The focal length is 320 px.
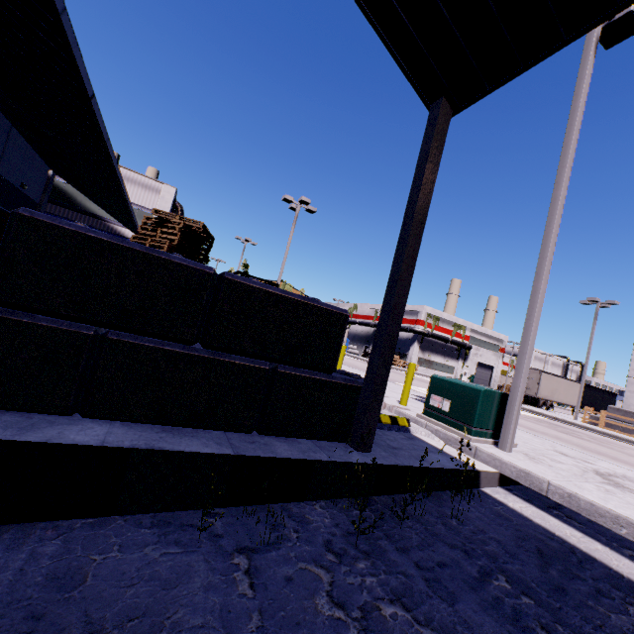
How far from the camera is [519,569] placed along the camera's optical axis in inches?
133

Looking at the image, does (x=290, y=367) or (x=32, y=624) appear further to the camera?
(x=290, y=367)

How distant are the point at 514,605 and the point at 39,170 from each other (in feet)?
93.0

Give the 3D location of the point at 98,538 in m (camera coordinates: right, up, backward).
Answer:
(-1.85, -1.88, -2.69)

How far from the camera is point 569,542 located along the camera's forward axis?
4109mm

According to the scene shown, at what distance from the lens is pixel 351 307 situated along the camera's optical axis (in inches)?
2849

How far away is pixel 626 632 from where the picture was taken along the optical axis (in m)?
2.78

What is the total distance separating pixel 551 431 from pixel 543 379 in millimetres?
21455

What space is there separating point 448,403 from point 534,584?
391 centimetres

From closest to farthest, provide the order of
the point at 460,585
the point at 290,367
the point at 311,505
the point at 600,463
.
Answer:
the point at 460,585
the point at 311,505
the point at 290,367
the point at 600,463

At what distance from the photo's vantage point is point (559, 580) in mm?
3316

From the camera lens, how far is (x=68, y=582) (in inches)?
88.3

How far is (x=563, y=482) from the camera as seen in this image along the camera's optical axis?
4879mm

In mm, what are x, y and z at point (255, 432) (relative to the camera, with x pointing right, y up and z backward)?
(-842, -1569, -4309)

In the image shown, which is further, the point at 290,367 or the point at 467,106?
the point at 467,106

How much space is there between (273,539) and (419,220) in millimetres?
4531

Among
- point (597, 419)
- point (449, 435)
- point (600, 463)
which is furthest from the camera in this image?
point (597, 419)

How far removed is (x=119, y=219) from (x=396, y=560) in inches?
1008

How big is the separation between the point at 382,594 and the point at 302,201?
68.4ft

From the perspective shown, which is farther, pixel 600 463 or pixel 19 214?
pixel 600 463

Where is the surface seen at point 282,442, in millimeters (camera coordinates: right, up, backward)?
(-454, -1663, -4207)

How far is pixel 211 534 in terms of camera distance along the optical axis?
300cm

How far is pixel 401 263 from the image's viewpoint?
189 inches
